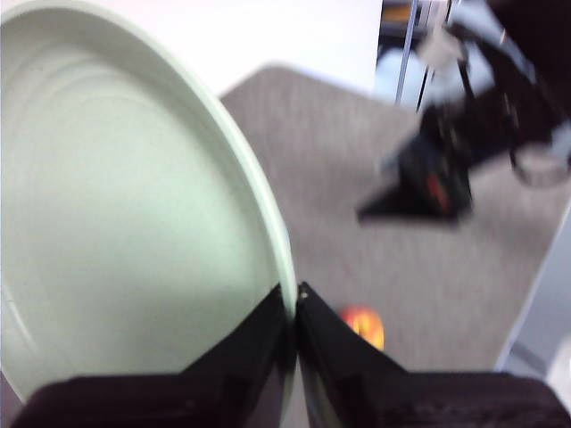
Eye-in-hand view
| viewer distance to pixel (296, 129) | 94.4 cm |
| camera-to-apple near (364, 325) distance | 55.6 cm |
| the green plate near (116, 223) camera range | 16.5 cm |
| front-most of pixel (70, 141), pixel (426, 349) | pixel (70, 141) |
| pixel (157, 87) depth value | 13.7 cm |
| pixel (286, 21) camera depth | 110.8 cm |
